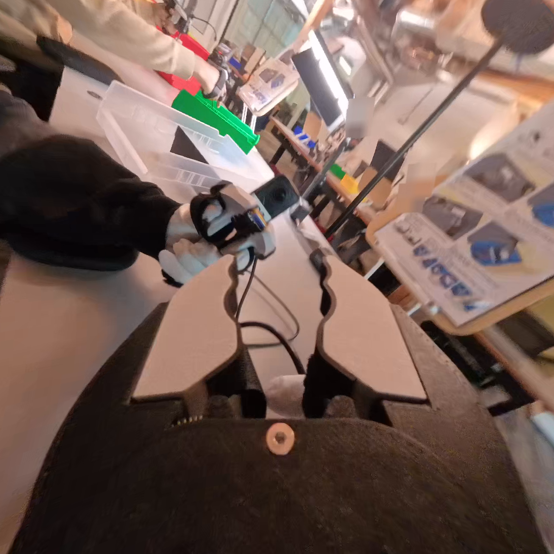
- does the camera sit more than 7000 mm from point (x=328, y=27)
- no
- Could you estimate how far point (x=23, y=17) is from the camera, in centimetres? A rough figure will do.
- 59 cm
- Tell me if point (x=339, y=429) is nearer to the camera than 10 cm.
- yes
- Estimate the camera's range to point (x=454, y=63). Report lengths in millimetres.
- 3319 mm
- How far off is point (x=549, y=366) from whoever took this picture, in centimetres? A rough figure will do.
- 426 cm
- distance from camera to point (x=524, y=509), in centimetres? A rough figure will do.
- 4 cm
